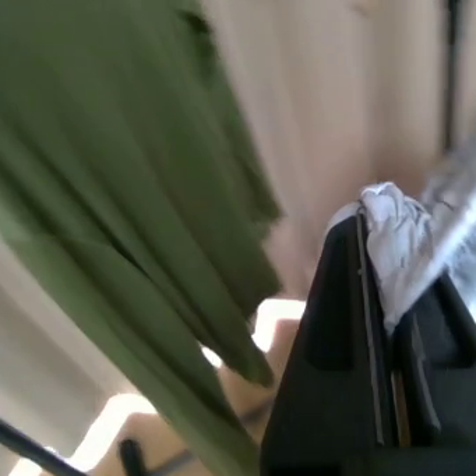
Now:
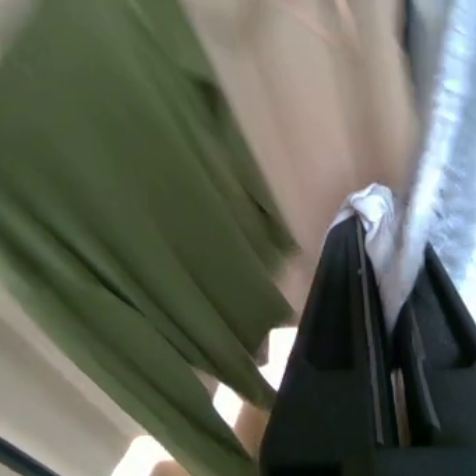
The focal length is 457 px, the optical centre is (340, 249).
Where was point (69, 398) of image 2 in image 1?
[46, 348]
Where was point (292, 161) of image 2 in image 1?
[307, 123]
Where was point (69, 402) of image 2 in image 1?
[46, 352]
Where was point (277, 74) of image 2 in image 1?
[302, 24]
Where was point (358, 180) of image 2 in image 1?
[374, 151]
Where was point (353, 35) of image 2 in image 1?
out of view
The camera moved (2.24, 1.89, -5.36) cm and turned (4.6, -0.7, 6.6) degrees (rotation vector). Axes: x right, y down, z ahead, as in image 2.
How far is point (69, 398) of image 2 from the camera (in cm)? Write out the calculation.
In image 1: (46, 348)
Lens distortion: small
Corrected for the turn = (46, 348) rotated by (-4.6, 0.7, -6.6) degrees = (63, 420)
Parallax in y = 420 - 398 = 22 px
Pixels from centre = 420 - 249 = 171 px
Depth = (focal length × move down - pixels from centre × move ahead) / parallax = (457 × 1.89 - 171 × (-5.36)) / 22 = (863.73 - (-916.56)) / 22 = 1780.29 / 22 = 80.9 cm
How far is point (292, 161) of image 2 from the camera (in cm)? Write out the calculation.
In image 1: (307, 123)
Lens distortion: small
Corrected for the turn = (307, 123) rotated by (-4.6, 0.7, -6.6) degrees = (301, 166)
Parallax in x = 301 - 292 = 9 px, too small to triangulate
Depth ≈ 86.9 cm
